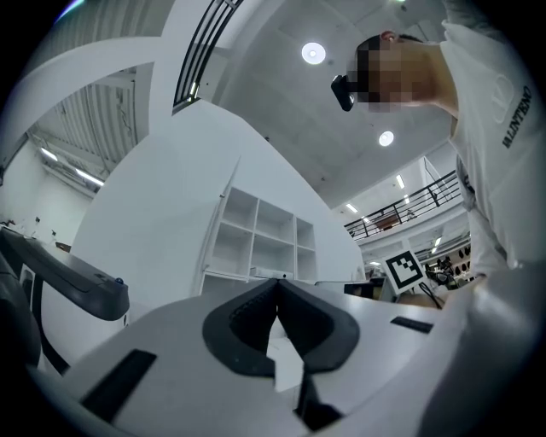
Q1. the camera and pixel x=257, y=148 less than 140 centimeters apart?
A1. Nope.

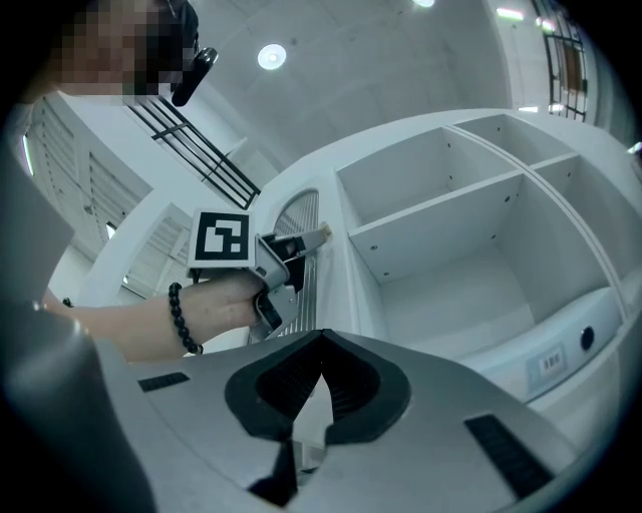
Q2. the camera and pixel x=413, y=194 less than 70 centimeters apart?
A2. Yep.

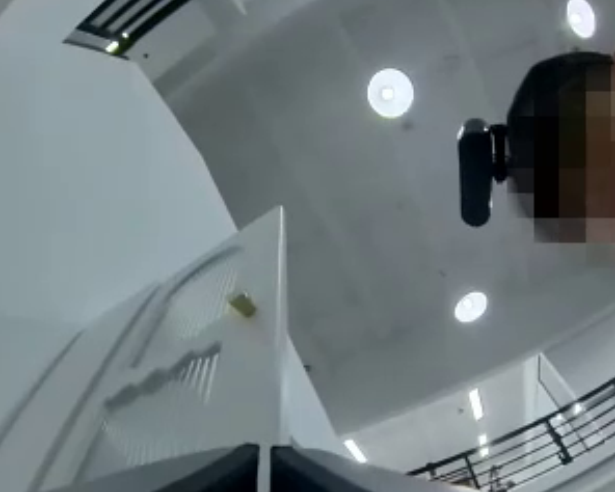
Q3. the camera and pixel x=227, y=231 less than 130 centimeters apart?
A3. Nope.

